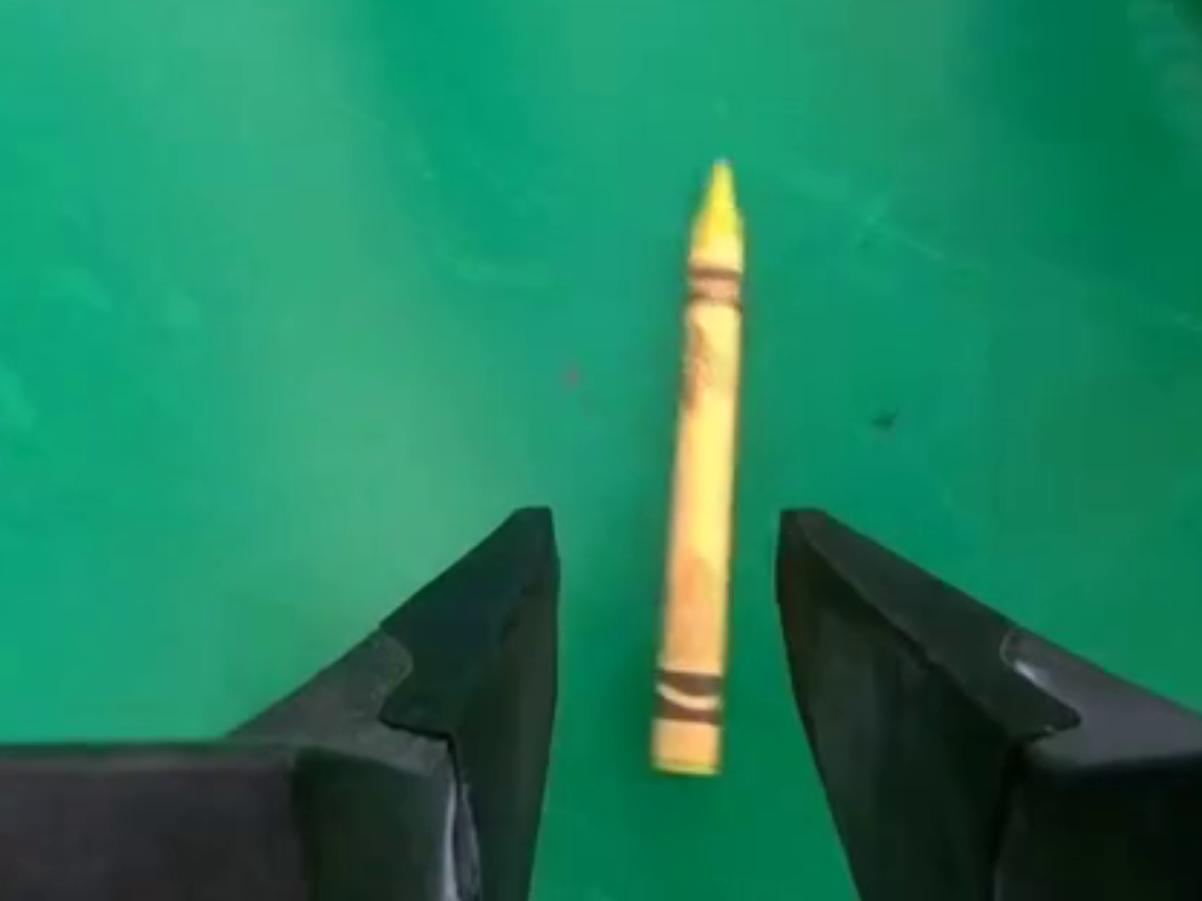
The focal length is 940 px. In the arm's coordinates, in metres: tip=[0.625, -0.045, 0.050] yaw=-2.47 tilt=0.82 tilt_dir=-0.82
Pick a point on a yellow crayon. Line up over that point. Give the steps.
Yellow crayon: at (692, 662)
Spot straight below the gripper: (667, 619)
Offset right in the picture ≈ 0.003 m
Offset up in the picture ≈ -0.006 m
Picture right, in the arm's axes = (cos(yaw), sin(yaw)) = (cos(-2.47), sin(-2.47)) = (-0.783, -0.622)
Picture up, in the arm's axes = (-sin(yaw), cos(yaw)) = (0.622, -0.783)
Move = offset right × picture right + offset up × picture up = 0.003 × (-0.783, -0.622) + (-0.006) × (0.622, -0.783) = (-0.006, 0.003) m
Goal = tip + move = (0.625, -0.045) + (-0.006, 0.003) = (0.619, -0.042) m
Length of the move = √((-0.006)² + 0.003²) = 0.007 m
Lined up before the move (within 0.02 m)? 0.007 < 0.02, so yes
